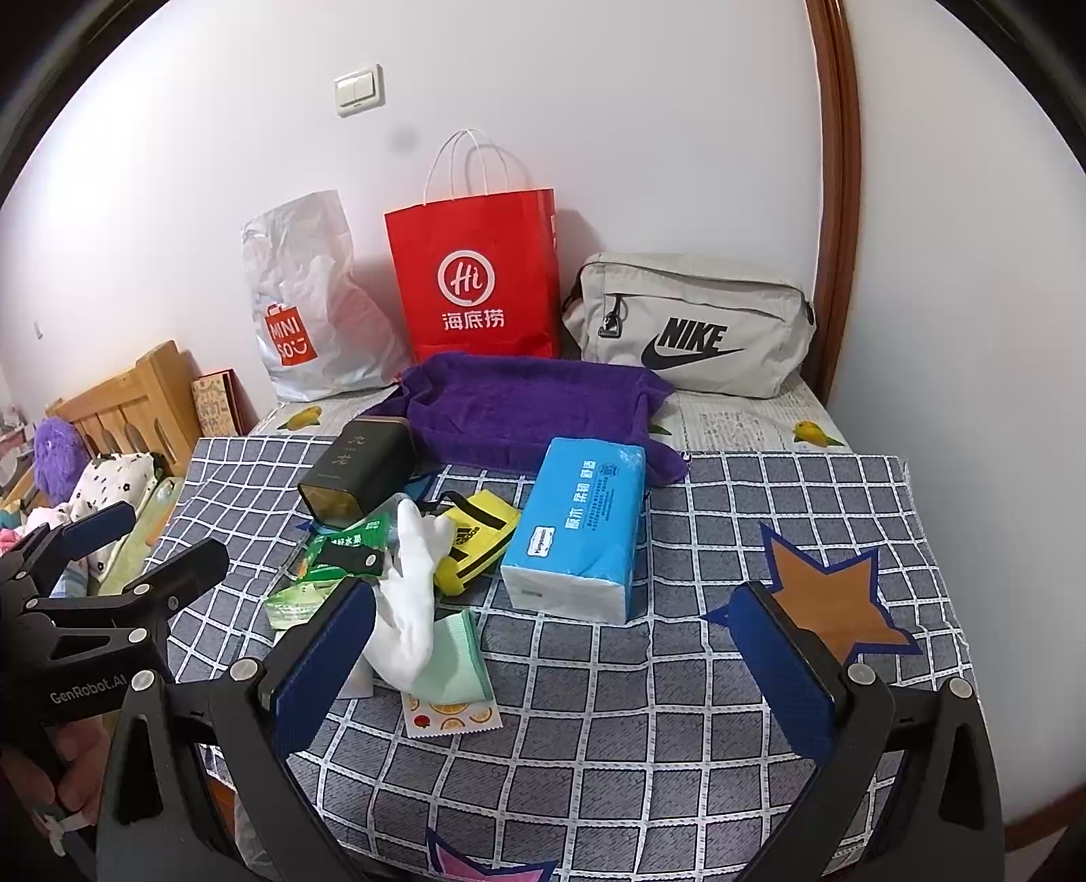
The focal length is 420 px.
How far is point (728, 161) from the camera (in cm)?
50.9
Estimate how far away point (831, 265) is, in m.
0.556
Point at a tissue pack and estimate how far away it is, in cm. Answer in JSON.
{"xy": [576, 529], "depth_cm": 29.8}
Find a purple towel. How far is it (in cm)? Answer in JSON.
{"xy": [529, 406], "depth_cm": 54.5}
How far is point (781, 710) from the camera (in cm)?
6.9
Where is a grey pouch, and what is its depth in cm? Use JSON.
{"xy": [691, 324], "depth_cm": 52.1}
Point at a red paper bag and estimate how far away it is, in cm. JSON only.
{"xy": [475, 285], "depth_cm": 55.2}
